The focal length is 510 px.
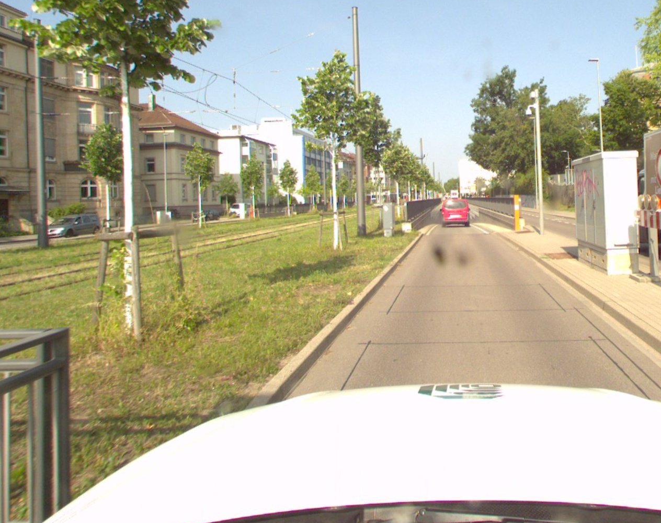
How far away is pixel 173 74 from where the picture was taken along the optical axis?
20.3 feet

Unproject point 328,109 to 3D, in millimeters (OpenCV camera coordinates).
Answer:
(14, -4512, 15306)

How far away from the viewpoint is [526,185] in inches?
2251

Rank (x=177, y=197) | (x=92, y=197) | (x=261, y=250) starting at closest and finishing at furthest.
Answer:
1. (x=261, y=250)
2. (x=92, y=197)
3. (x=177, y=197)

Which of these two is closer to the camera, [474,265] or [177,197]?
[474,265]

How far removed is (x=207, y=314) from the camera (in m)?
6.65

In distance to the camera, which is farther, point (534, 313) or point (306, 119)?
point (306, 119)

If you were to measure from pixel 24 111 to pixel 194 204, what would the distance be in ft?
96.2

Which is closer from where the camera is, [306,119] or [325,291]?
[325,291]

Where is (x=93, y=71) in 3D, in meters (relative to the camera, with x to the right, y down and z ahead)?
(-2.59, -2.15, 6.36)

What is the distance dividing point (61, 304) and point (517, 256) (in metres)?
9.69

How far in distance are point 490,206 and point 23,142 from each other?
41.0m

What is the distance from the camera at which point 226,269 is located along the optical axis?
1378 cm

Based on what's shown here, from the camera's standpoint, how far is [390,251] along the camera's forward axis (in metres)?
14.2

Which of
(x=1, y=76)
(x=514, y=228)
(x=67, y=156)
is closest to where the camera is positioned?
(x=514, y=228)

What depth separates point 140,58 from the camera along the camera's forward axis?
5.95 m

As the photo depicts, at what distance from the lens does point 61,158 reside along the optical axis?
180ft

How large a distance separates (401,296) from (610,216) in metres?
3.90

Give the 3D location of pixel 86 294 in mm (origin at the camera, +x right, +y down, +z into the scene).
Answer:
(-4385, 525, 11175)

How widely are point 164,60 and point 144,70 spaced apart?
30cm

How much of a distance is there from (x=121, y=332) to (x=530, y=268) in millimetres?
7727

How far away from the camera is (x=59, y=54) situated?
598 centimetres

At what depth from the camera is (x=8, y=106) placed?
49250 millimetres
